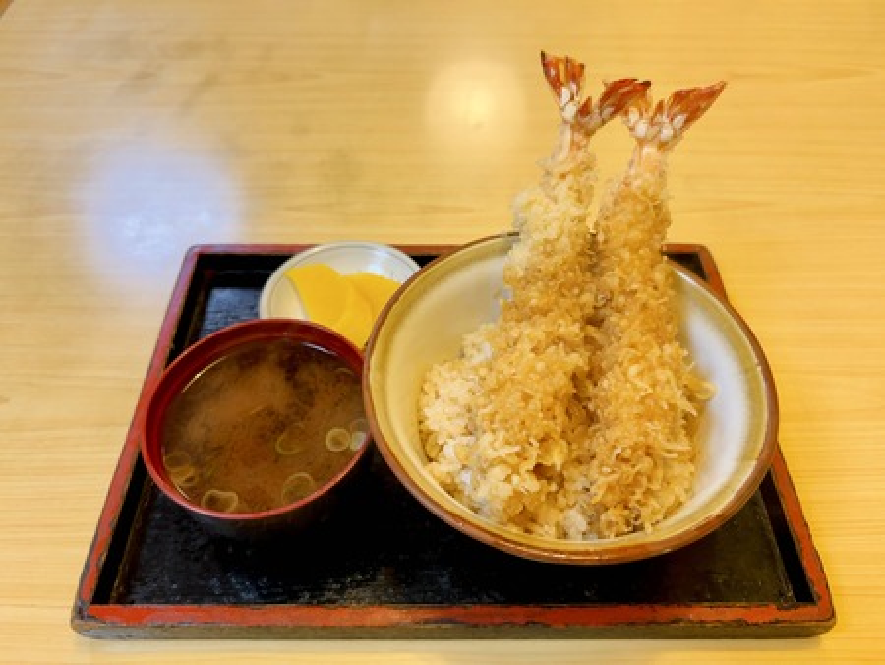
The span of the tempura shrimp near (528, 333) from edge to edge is 0.05 metres.
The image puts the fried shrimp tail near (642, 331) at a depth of 0.45 metres.
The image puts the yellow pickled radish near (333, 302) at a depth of 0.53 metres.
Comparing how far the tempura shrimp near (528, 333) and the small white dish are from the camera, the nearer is the tempura shrimp.
